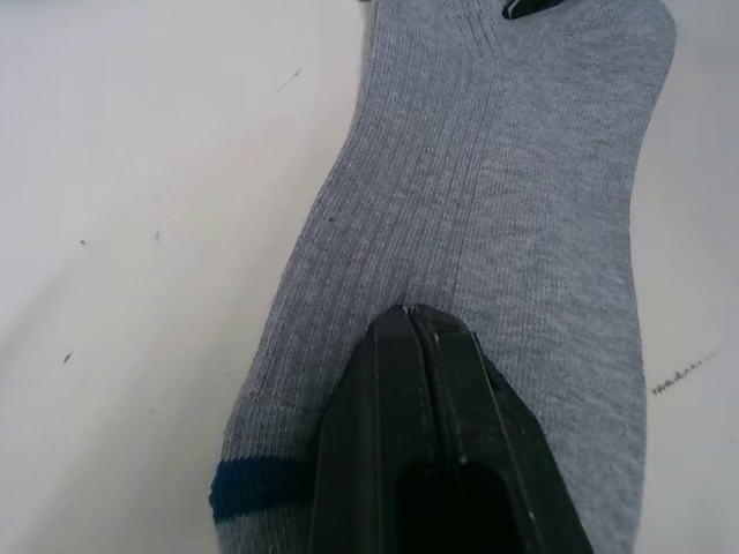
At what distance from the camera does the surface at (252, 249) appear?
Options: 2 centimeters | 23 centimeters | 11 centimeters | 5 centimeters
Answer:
11 centimeters
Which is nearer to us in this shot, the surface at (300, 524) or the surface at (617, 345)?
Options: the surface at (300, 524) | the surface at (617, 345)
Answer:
the surface at (300, 524)
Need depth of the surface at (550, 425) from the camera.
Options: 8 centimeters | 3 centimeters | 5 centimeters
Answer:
8 centimeters
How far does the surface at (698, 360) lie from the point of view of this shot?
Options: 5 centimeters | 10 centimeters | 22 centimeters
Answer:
10 centimeters
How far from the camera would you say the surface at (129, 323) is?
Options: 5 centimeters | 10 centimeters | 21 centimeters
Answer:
10 centimeters
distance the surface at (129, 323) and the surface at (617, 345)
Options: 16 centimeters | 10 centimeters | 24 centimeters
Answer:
10 centimeters
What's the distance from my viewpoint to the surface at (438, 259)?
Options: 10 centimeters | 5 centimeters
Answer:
10 centimeters
